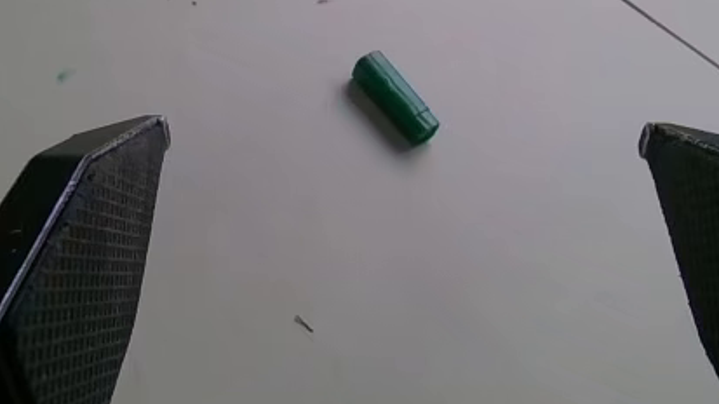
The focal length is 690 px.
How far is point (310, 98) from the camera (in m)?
0.214
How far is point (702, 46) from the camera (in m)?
0.264
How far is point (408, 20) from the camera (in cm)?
24.4
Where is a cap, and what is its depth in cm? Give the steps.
Pixel: (392, 96)
Endpoints: (359, 59), (431, 137)
Size in pixels = √((431 - 359)² + (137 - 59)²) = 106 px
Actual size ≈ 3.4 cm
Depth = focal length × actual size / size in pixels = 690 × 3.4 / 106 = 22.1 cm
